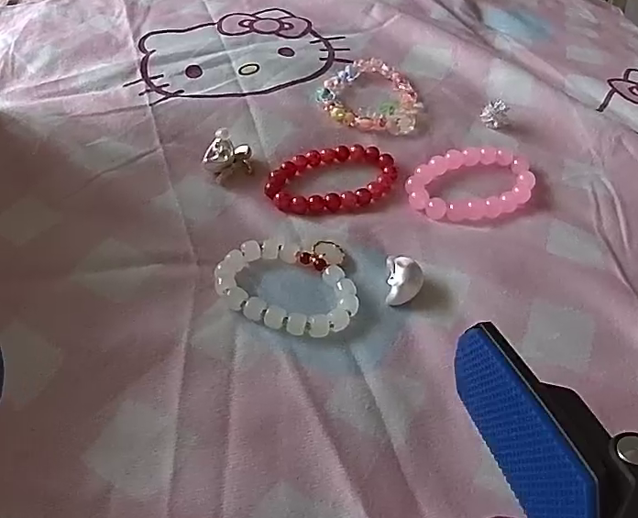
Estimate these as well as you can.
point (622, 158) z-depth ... 348 millimetres
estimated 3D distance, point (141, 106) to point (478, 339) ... 322 millimetres
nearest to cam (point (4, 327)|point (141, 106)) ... point (4, 327)
